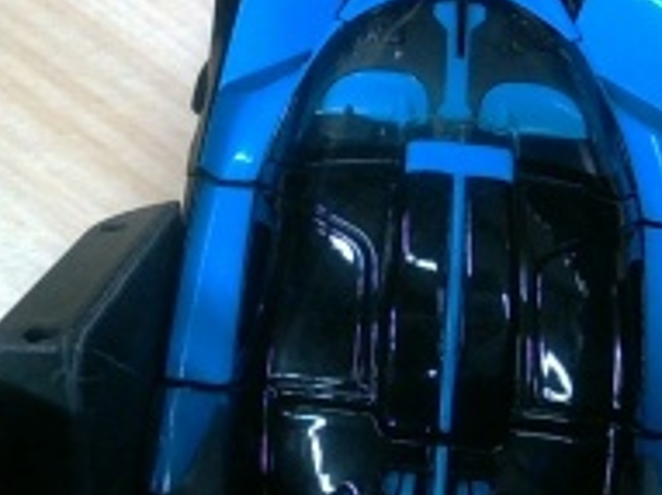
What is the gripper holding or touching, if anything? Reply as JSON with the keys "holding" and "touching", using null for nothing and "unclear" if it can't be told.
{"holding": null, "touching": "unclear"}

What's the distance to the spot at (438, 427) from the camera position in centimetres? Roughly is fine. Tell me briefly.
Approximately 7 cm.

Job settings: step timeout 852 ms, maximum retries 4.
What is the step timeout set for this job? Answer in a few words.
852 ms

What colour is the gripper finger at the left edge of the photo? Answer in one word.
Black

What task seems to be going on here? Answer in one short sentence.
The gripper seems to be approaching or handling a toy car.

